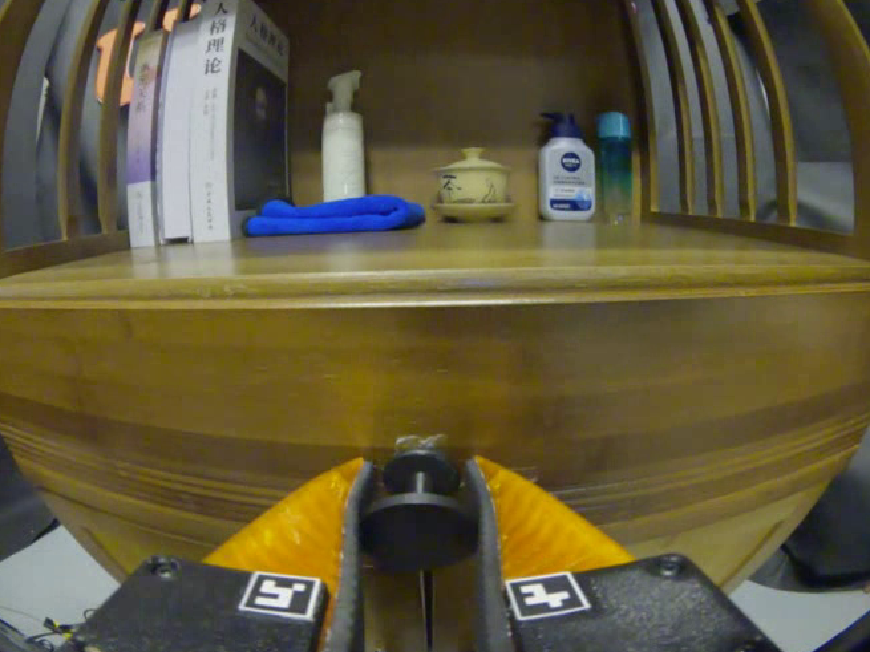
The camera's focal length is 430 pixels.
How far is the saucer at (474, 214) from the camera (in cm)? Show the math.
Physical size ≈ 6.7 cm
Edge pixels: (439, 212), (509, 211)
Apparent size = sqrt((509 - 439)^2 + (212 - 211)^2) = 70 px
Depth = focal length * physical size / apparent size = 430 * 6.7 / 70 = 41.2 cm
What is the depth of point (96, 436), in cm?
13.7
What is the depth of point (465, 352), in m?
0.126
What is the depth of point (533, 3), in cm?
39.7
